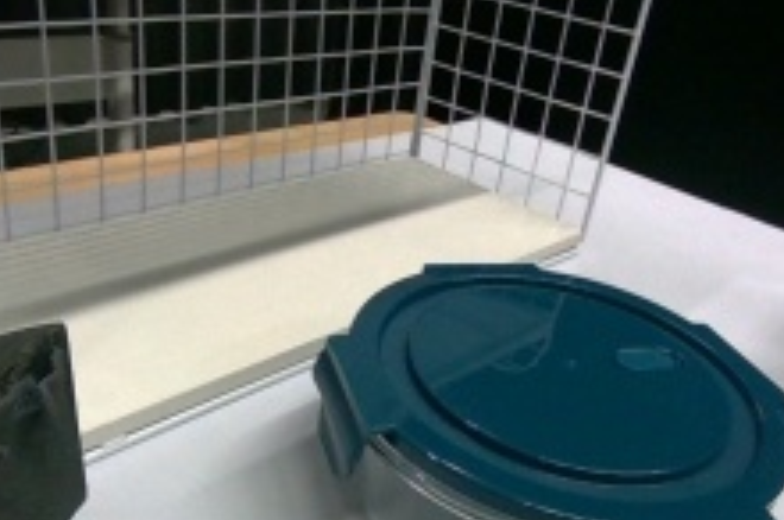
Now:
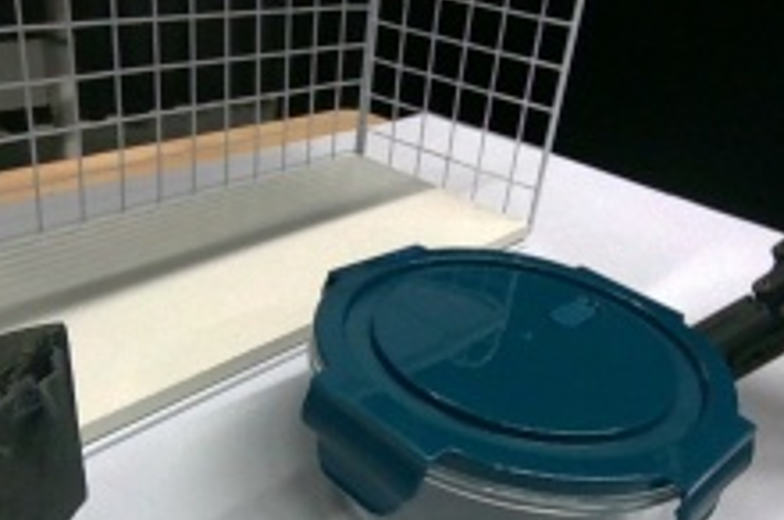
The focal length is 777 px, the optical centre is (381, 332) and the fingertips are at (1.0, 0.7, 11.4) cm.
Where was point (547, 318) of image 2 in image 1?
[594, 347]
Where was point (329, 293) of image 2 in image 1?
[370, 302]
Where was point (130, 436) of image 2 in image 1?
[173, 426]
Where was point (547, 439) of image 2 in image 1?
[574, 476]
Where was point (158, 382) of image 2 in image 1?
[203, 375]
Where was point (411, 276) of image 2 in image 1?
[454, 292]
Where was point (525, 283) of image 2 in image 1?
[575, 307]
